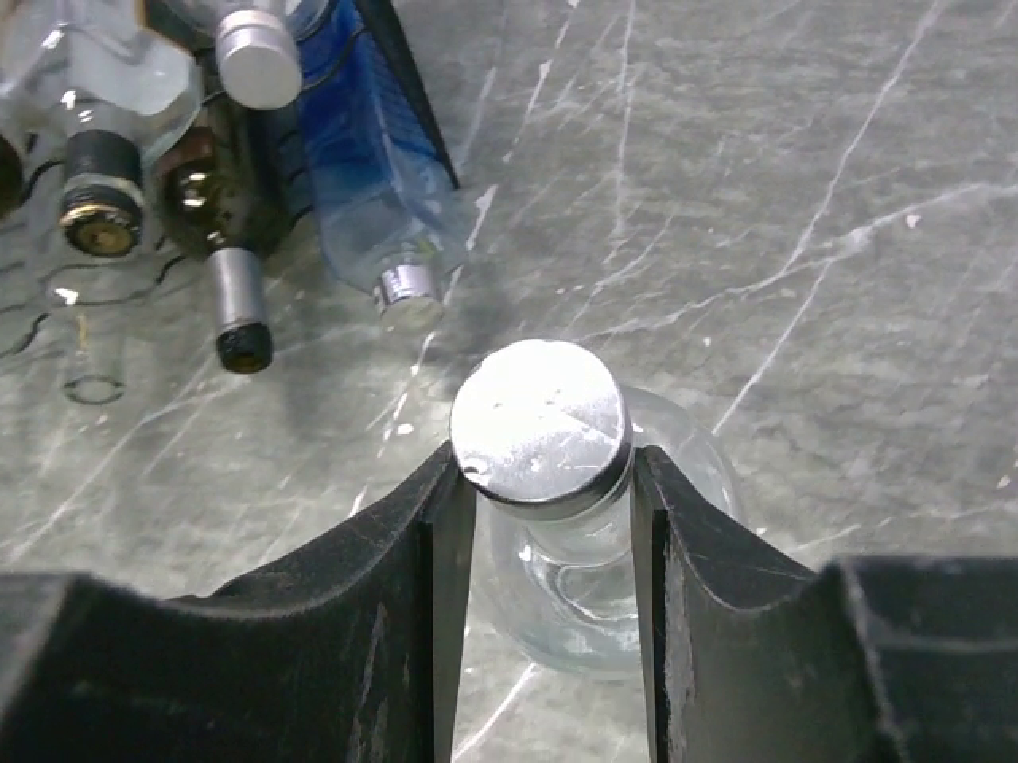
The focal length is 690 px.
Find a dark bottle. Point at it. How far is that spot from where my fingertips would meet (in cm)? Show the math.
Where the fingertips would meet: at (558, 465), depth ≈ 14.9 cm
Dark bottle: at (223, 205), depth ≈ 40.1 cm
Forward = object depth − fingertip depth = 40.1 − 14.9 = 25.2 cm
Right of the fingertips ≈ -20.6 cm
Down from the fingertips ≈ -12.0 cm
Total distance = √(forward² + right² + down²) = √(25.2² + (-20.6)² + (-12.0)²) = 34.7 cm
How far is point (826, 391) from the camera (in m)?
0.364
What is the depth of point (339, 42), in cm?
40.1
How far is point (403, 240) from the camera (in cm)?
36.9
